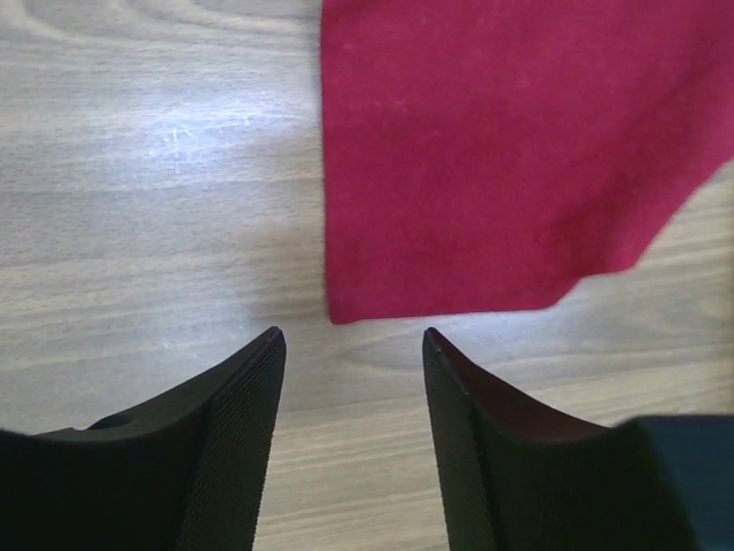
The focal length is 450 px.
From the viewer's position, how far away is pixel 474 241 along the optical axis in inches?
7.62

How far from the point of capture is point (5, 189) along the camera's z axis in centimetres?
16.7

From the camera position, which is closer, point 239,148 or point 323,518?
point 239,148

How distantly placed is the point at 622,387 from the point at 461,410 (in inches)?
7.26

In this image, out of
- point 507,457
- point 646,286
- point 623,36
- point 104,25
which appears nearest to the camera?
point 507,457

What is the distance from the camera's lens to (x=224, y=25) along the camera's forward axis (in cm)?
16.3

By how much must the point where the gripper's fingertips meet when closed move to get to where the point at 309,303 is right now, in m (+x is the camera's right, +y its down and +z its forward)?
(-0.020, -0.009, 0.045)

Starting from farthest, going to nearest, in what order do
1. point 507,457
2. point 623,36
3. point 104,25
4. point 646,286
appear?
point 646,286
point 623,36
point 104,25
point 507,457

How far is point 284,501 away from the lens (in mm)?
218

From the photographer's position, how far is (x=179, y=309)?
18.7 cm

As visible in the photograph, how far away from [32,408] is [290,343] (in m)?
0.113

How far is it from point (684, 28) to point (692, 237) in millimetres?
90

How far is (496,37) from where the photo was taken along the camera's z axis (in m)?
0.172

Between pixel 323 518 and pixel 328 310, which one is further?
pixel 323 518

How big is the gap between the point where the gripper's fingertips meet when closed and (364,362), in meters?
0.058

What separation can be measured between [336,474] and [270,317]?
8.7cm

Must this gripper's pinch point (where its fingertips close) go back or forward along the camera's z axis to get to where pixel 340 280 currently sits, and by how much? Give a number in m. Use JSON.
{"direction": "forward", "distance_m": 0.043}

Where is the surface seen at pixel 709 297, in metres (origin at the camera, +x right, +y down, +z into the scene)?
(0.168, 0.008, 0.219)

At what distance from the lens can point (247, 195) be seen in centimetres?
17.9

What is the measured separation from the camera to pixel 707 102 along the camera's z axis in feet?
0.609

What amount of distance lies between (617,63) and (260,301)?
17.7 centimetres

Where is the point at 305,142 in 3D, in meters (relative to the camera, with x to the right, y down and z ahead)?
(-0.025, -0.054, 0.177)

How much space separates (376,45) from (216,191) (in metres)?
0.083

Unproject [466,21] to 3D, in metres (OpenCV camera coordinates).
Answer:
(0.037, -0.099, 0.169)

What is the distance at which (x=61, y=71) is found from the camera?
0.160 m

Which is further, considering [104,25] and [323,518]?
[323,518]

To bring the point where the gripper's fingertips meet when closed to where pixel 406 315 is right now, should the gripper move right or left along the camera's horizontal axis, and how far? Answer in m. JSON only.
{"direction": "right", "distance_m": 0.023}
